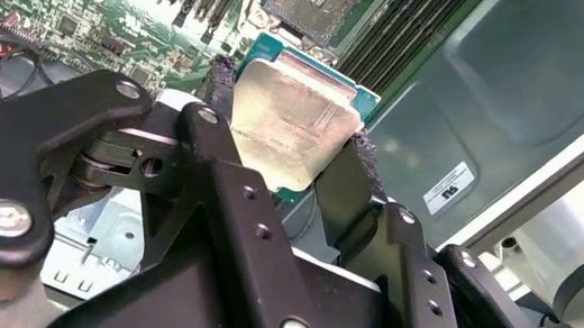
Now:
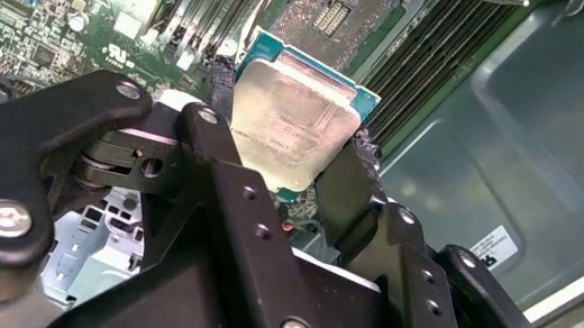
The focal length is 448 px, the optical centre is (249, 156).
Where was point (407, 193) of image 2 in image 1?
[390, 150]
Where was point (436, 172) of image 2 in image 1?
[412, 126]
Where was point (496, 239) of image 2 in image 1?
[458, 173]
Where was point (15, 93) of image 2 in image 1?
[41, 60]
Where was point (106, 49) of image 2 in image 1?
[123, 20]
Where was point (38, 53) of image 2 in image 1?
[63, 23]
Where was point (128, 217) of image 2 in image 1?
hidden
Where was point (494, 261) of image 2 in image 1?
[456, 189]
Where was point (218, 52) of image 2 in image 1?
[222, 21]
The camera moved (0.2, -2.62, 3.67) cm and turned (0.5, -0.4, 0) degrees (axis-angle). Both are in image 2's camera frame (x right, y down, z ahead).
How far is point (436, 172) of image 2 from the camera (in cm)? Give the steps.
Same point in image 1: (412, 126)
Lens distortion: small
Without the rotation = (412, 126) rotated by (-0.5, 0.4, 0) degrees = (415, 130)
Parallax in y = 130 - 172 = -42 px
Pixels from centre = 130 - 156 = -26 px
Depth = (focal length * move down - pixels from centre * move ahead) / parallax = (448 * (-2.62) - (-26) * 3.67) / (-42) = (-1173.76 - (-95.42)) / (-42) = -1078.34 / (-42) = 25.7 cm
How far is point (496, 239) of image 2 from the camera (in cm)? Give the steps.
Same point in image 1: (458, 173)
Lens distortion: small
Without the rotation = (458, 173) rotated by (-0.5, 0.4, 0) degrees = (462, 177)
Parallax in y = 177 - 239 = -62 px
Pixels from centre = 177 - 156 = 21 px
Depth = (focal length * move down - pixels from centre * move ahead) / parallax = (448 * (-2.62) - 21 * 3.67) / (-62) = (-1173.76 - 77.07) / (-62) = -1250.83 / (-62) = 20.2 cm
